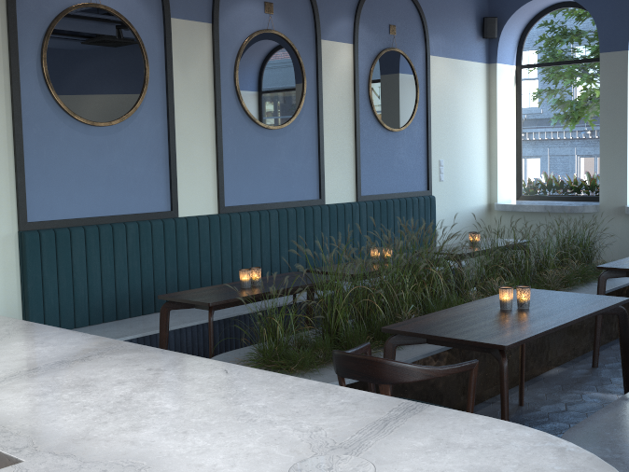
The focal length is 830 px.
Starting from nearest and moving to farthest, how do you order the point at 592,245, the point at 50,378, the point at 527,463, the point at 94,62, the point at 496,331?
the point at 527,463 < the point at 50,378 < the point at 496,331 < the point at 94,62 < the point at 592,245

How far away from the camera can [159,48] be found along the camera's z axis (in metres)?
6.30

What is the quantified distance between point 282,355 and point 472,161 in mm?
5799

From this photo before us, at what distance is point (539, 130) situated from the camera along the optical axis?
10.1m

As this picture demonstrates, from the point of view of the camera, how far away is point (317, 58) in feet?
24.9

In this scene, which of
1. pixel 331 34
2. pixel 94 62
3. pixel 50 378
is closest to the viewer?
pixel 50 378

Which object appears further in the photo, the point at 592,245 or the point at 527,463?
the point at 592,245

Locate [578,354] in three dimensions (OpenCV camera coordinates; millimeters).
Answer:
(2055, 928, 6358)

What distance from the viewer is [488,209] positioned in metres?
10.0

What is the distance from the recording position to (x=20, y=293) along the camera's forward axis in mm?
5586

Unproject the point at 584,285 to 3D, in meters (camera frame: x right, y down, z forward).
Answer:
(2.27, 0.42, 6.83)

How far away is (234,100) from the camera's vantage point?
6.89 meters

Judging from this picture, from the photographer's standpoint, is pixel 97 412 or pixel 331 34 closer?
pixel 97 412

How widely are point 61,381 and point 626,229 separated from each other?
8.09 metres

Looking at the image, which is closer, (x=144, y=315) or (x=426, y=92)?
(x=144, y=315)

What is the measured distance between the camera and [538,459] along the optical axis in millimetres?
1330

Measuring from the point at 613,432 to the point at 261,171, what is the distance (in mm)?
4395

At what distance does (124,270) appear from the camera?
6077 millimetres

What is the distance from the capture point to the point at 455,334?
12.6 ft

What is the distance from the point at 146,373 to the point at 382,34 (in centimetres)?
686

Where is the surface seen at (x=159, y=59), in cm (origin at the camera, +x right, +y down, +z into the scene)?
(-117, -134, 631)

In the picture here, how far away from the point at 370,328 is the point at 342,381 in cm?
143

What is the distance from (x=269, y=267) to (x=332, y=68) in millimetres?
2025
